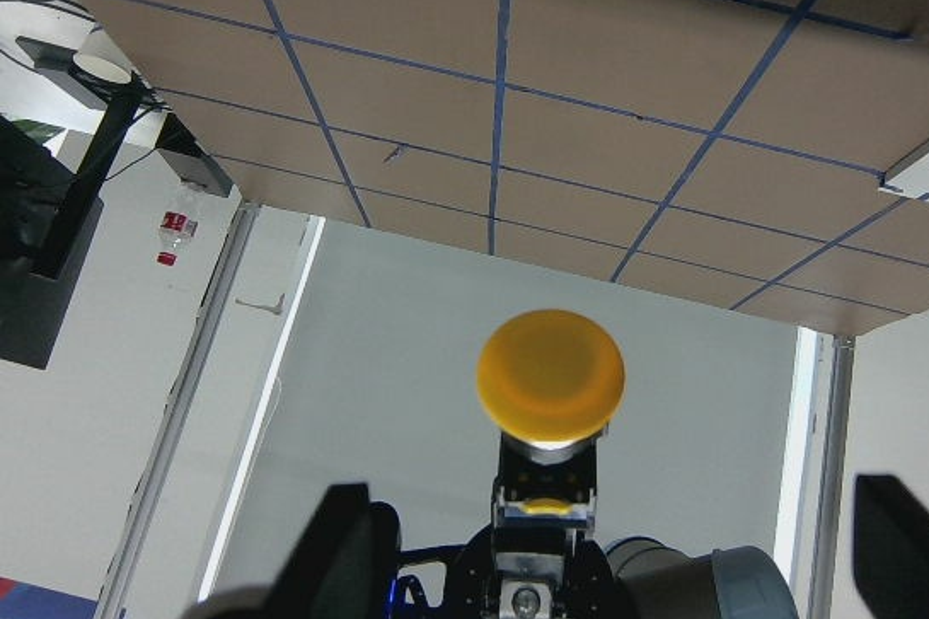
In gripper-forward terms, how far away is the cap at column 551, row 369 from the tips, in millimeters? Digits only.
54

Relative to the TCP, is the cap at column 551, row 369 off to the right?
no

